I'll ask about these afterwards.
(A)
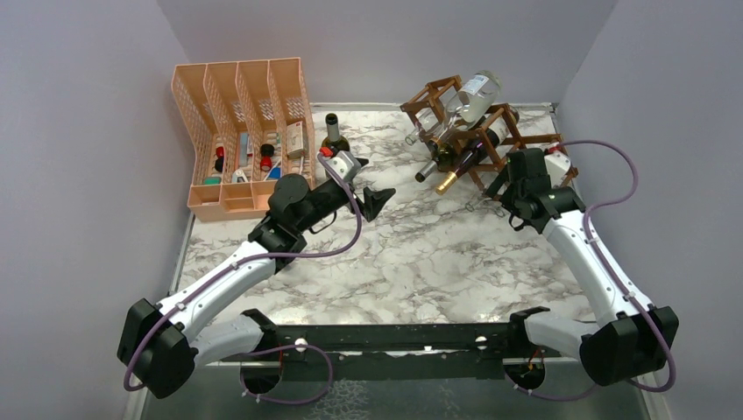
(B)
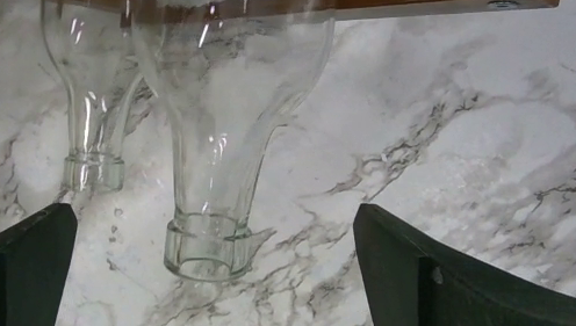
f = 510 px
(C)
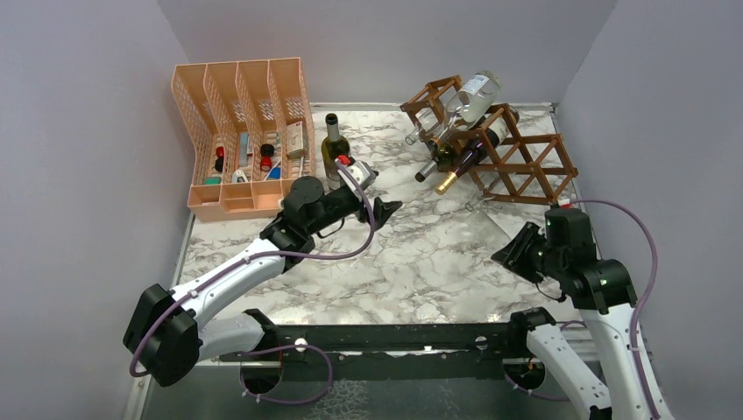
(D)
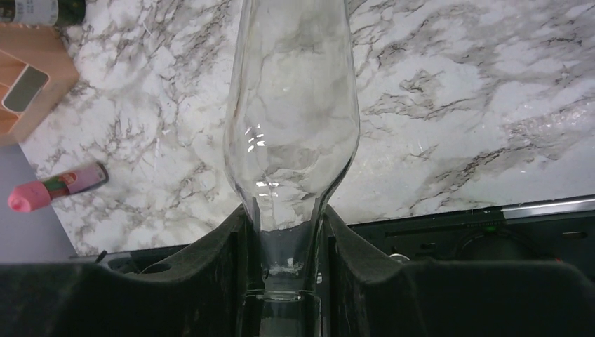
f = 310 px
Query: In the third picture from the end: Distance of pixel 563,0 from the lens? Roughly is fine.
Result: 11 inches
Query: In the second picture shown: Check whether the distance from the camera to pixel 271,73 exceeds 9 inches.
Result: no
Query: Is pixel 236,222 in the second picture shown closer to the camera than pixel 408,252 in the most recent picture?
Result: yes
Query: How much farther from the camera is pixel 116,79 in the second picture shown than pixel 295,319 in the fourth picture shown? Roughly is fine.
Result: 5 inches
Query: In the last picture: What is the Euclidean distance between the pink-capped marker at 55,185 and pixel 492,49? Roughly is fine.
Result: 23 inches
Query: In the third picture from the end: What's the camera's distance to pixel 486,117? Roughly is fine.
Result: 12 inches
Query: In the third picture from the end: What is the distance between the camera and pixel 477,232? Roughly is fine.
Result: 12 inches
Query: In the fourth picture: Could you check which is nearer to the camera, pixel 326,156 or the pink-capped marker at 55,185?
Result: pixel 326,156
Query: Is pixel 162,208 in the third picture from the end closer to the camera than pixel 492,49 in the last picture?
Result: no
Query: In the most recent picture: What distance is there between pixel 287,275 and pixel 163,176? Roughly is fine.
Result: 16 inches
